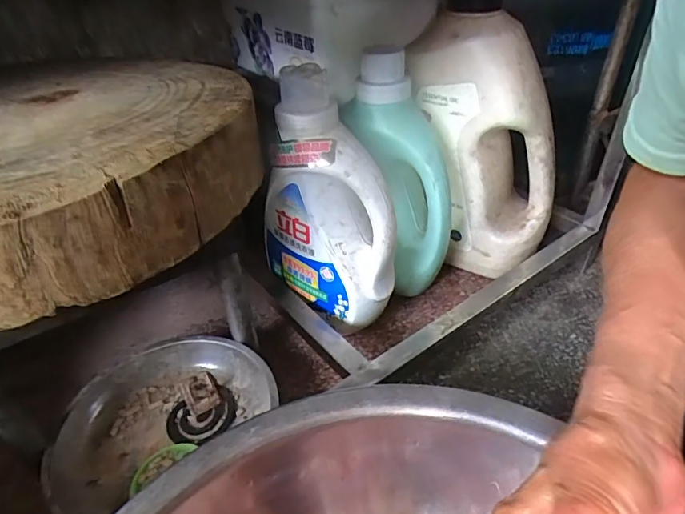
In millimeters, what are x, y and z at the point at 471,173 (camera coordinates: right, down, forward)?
(159, -103, 570)

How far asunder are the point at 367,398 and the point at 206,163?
221 millimetres

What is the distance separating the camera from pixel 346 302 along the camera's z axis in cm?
51.3

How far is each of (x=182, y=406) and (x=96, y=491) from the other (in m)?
0.106

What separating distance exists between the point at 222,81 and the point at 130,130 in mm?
135

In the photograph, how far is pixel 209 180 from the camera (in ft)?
1.227

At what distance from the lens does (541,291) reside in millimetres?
625

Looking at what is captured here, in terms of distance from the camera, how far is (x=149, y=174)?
0.321 meters

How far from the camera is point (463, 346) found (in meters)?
0.553

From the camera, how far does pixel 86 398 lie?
477 millimetres

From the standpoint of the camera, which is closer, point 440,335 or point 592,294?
point 440,335

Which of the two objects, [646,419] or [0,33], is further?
[0,33]

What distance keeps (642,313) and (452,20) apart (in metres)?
0.391

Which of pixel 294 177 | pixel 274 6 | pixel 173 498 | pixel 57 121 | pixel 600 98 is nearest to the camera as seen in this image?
pixel 173 498

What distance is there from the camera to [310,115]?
1.456 feet

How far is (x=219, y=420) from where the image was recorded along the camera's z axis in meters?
0.483

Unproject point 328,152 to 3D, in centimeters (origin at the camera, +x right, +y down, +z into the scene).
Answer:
(-1.3, -10.0, 44.2)

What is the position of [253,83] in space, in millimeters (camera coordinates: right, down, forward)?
(-131, -255, 680)

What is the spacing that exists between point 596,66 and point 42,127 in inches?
27.90

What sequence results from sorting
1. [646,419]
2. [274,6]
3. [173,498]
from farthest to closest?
[274,6] > [173,498] > [646,419]

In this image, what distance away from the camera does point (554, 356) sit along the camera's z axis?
0.538 metres

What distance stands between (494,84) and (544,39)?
0.727 ft

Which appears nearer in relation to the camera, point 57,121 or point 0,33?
point 57,121
